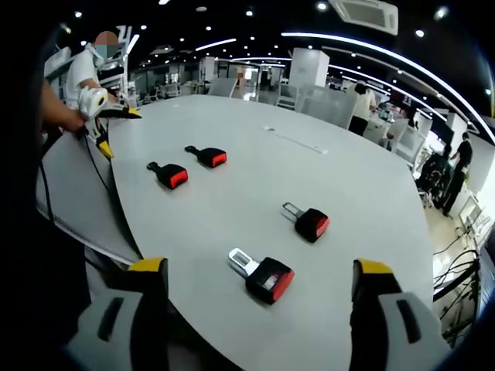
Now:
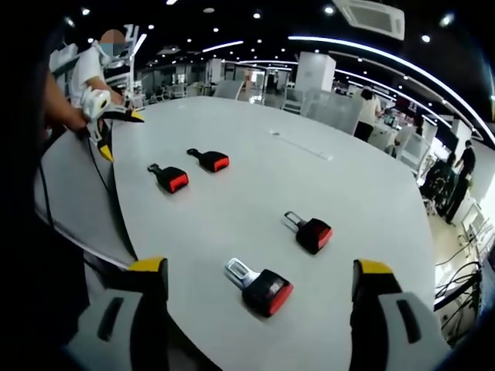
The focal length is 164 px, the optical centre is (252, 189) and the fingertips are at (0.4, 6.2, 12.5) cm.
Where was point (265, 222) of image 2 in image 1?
[263, 215]
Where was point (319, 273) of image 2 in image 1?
[319, 261]
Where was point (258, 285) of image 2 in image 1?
[260, 272]
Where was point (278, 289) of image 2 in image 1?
[280, 276]
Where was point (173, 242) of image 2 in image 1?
[174, 237]
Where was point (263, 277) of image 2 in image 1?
[265, 264]
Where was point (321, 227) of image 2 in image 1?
[318, 217]
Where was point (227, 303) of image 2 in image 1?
[229, 292]
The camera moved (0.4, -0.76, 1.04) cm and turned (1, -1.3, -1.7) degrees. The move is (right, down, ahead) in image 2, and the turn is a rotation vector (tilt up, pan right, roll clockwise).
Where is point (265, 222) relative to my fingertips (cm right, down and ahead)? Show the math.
Match in image 1: (263, 215)
Lens distortion: small
Corrected for the turn = (263, 215) rotated by (-1, 1.3, 1.7) degrees = (266, 218)
Disparity in y = 218 − 222 = -4 px, too small to triangulate
Estimated depth ≈ 27.9 cm
Right of the camera = (x − centre x) × depth ÷ focal length = (265 − 252) × 27.9 ÷ 164 = 2.2 cm
Down from the camera = (y − centre y) × depth ÷ focal length = (222 − 189) × 27.9 ÷ 164 = 5.6 cm
Offset = (right, down, depth) − fingertips = (2.2, 5.6, 27.9) − (0.4, 6.2, 12.5) = (1.8, -0.6, 15.4) cm
If I closed now, would that point be between the fingertips? no
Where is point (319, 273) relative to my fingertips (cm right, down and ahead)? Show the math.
Match in image 1: (319, 261)
Lens distortion: too large to triangulate
Estimated depth ≈ 20.6 cm
Right of the camera ≈ 9.9 cm
Down from the camera ≈ 12.5 cm
Offset = (right, down, depth) − fingertips = (9.9, 12.5, 20.6) − (0.4, 6.2, 12.5) = (9.5, 6.3, 8.1) cm
If I closed now, would that point be between the fingertips? no
